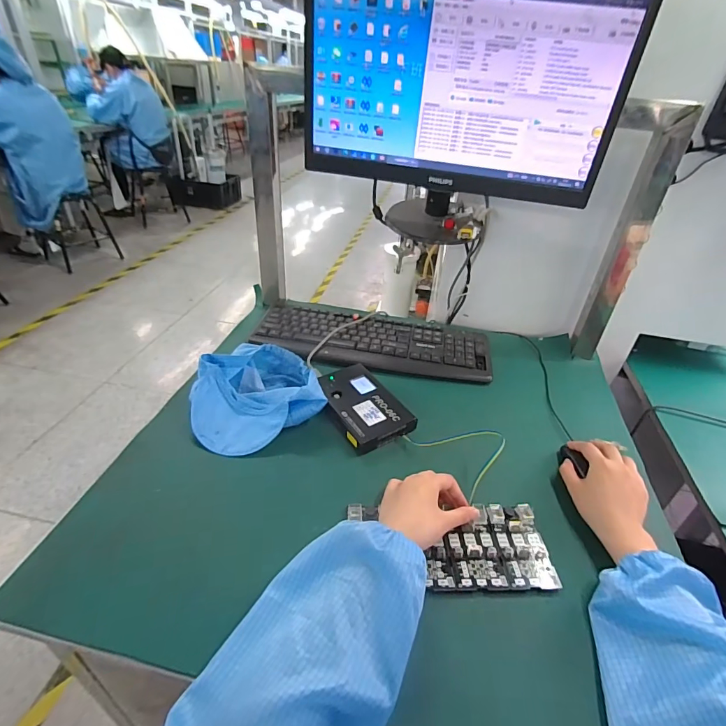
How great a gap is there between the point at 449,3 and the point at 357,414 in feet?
1.797

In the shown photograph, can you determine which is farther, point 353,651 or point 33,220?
point 33,220

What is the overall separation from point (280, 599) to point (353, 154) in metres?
0.585

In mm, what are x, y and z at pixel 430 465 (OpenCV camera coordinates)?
(94, 139, 571)

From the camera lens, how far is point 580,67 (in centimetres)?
49.3

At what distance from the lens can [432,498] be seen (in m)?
0.459

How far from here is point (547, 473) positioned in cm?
56.3

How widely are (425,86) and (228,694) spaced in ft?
2.281

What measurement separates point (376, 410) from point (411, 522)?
203 mm

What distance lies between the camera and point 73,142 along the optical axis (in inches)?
82.07

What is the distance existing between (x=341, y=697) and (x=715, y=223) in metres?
0.954

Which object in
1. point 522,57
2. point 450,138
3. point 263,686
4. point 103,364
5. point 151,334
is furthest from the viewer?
point 151,334

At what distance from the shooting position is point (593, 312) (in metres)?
0.733

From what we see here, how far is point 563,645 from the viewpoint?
0.396m

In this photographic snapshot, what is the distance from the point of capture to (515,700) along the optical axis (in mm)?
373

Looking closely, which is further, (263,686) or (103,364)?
(103,364)

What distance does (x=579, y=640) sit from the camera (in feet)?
1.309

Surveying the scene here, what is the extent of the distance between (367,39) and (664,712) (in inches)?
30.27

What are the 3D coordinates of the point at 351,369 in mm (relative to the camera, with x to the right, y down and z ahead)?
(-18, 9, 687)

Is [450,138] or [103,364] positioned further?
[103,364]

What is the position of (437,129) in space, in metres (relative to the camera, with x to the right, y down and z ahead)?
(0.108, -0.335, 0.568)

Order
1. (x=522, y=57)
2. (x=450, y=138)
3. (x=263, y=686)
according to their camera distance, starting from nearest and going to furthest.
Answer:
1. (x=263, y=686)
2. (x=522, y=57)
3. (x=450, y=138)

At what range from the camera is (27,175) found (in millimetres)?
2017
